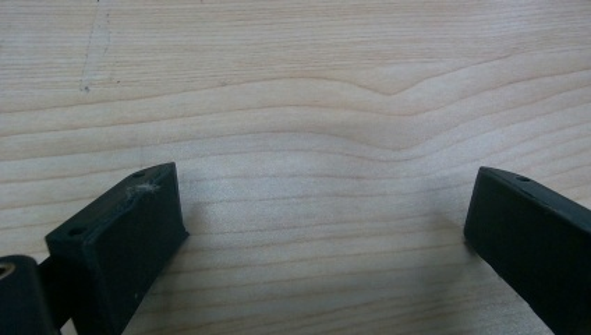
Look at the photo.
real distance the surface at column 432, row 67 to the surface at column 297, row 98 (cm) = 6.0
3D dist the surface at column 11, row 169 to the surface at column 414, row 203 (cm) = 14.2
depth to the surface at column 432, row 67 (cm) = 12.7
farther from camera (the surface at column 414, row 203 vs the surface at column 151, row 84) = surface at column 151, row 84
the surface at column 409, row 205 observed depth (cm) = 10.2
depth at the surface at column 212, row 204 (cm) = 10.2
the surface at column 11, row 169 depth from viewpoint (cm) = 10.7
